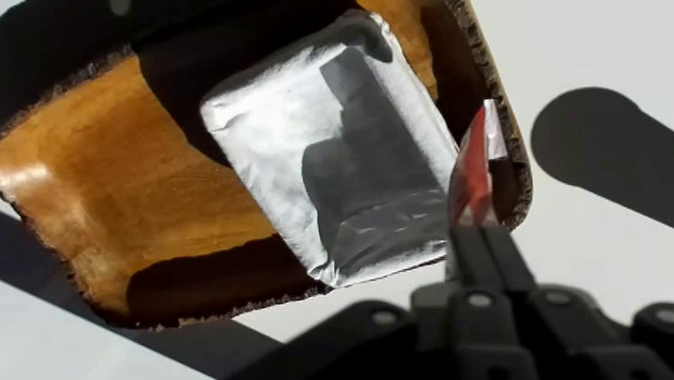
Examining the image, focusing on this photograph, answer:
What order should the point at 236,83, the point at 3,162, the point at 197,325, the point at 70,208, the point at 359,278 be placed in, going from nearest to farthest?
the point at 236,83 → the point at 359,278 → the point at 3,162 → the point at 70,208 → the point at 197,325

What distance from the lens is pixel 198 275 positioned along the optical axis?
67.3cm

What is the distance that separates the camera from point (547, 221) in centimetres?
59.3

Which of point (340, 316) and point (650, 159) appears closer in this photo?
point (340, 316)

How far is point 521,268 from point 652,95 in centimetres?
42.9

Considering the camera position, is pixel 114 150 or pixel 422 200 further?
pixel 114 150

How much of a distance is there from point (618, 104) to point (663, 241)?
0.139 meters

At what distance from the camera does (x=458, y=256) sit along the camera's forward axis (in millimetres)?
153

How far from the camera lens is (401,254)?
0.516 m

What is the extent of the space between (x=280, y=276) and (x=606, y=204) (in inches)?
11.71

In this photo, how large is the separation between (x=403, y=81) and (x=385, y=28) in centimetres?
3.9

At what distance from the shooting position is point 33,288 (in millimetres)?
786

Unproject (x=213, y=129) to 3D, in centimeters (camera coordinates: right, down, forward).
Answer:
(-8.8, -4.3, 48.9)

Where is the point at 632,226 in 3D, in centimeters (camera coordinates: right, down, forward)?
(25.5, 3.2, 57.7)

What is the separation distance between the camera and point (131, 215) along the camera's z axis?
2.189ft

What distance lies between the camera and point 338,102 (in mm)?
537

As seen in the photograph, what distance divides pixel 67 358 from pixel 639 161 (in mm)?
691

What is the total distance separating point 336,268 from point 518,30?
0.757 feet

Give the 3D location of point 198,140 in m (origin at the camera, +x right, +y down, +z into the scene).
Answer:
(-0.122, -0.044, 0.605)

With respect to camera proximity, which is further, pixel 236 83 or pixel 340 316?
pixel 236 83

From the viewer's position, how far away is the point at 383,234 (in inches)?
21.49

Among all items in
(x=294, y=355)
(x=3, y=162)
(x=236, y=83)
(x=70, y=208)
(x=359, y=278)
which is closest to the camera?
(x=294, y=355)

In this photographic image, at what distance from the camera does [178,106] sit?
590 mm
